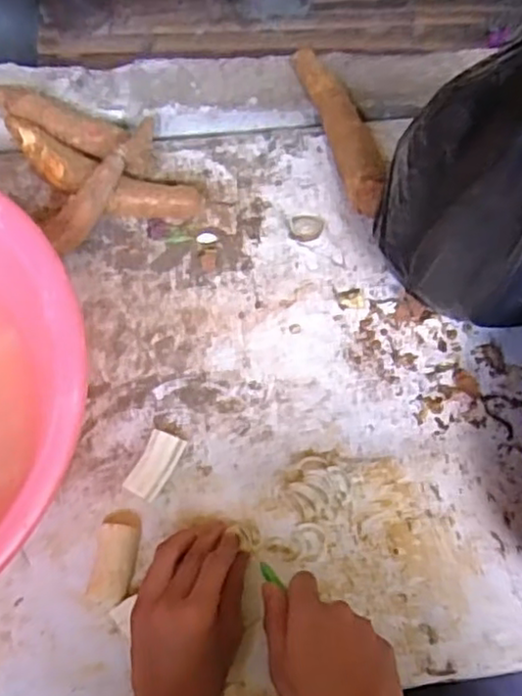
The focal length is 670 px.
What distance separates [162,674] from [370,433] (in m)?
0.26

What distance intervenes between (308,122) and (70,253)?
0.29 meters

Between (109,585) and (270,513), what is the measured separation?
139mm

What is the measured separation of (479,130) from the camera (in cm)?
46.3

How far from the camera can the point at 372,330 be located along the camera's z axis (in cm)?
62.6

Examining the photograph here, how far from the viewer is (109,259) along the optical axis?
0.66 metres

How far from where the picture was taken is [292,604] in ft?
1.46

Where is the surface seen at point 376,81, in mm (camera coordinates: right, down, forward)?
(123, -275, 759)

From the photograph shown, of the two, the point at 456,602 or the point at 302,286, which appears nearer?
the point at 456,602

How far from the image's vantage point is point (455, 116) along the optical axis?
463 mm

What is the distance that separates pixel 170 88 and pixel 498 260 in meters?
0.42

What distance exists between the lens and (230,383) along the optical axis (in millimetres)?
600

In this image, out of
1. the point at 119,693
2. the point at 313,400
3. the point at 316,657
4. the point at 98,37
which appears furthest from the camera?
the point at 98,37

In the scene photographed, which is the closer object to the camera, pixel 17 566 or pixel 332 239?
pixel 17 566

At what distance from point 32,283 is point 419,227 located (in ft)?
0.99

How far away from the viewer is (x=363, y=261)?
2.168 feet

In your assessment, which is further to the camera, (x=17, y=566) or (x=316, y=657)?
(x=17, y=566)

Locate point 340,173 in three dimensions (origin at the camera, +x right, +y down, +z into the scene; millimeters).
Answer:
(77, -164, 681)

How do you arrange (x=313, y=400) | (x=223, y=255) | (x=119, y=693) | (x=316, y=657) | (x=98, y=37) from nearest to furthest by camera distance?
(x=316, y=657) → (x=119, y=693) → (x=313, y=400) → (x=223, y=255) → (x=98, y=37)

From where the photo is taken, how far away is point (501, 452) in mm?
570

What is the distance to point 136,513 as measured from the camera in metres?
0.54

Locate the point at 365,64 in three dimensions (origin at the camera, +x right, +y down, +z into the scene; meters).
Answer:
(0.112, -0.296, 0.767)

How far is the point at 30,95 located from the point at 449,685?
0.66 m
